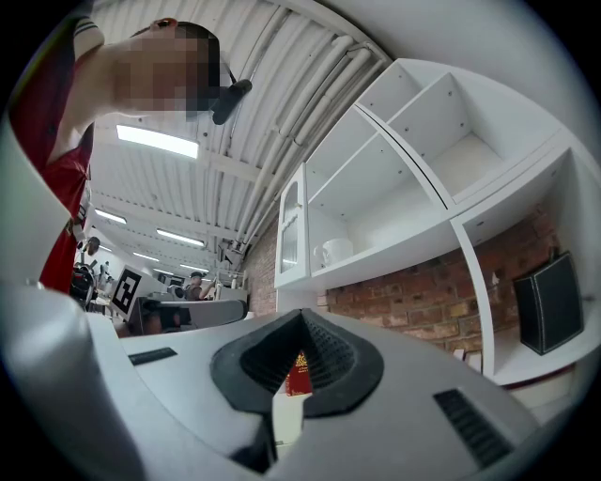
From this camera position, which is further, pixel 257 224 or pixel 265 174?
pixel 257 224

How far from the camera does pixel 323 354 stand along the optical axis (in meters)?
0.078

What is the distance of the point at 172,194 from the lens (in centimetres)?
208.4

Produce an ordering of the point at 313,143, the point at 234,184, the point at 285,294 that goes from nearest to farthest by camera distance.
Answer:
the point at 285,294, the point at 313,143, the point at 234,184

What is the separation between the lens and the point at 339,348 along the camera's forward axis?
0.067 m

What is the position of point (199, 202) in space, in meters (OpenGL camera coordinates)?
(-1.958, 0.701, -2.339)

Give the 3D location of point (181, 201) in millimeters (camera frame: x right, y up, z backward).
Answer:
(-2367, 740, -2265)

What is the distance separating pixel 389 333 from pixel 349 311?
0.667 m

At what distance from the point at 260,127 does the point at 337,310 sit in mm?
1903

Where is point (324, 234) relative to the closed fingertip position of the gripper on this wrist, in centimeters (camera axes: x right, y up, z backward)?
(10.4, 7.2, -48.5)

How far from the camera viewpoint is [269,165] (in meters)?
1.401

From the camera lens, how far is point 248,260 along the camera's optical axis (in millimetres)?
3411

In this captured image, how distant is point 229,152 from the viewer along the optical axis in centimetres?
158.3

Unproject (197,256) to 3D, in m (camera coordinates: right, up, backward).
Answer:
(-3.318, -0.577, -3.927)

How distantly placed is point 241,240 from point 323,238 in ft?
9.070

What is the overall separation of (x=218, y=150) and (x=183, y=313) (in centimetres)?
210.0

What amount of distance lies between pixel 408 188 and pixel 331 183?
30.2 cm

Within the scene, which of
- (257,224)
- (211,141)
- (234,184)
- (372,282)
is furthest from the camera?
(257,224)

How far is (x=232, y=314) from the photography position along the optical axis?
142 millimetres

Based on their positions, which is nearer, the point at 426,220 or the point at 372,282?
the point at 426,220

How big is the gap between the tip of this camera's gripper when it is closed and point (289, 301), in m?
0.638

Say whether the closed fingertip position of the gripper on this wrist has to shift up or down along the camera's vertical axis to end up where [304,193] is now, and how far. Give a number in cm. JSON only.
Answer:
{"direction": "up", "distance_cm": 26.1}

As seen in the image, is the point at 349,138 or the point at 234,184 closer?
the point at 349,138

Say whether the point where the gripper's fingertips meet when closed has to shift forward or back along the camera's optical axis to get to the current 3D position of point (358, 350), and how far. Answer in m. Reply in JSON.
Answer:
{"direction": "back", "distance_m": 0.050}

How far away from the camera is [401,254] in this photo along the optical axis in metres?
0.300

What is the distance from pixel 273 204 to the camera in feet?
6.449

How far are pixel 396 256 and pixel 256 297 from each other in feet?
7.416
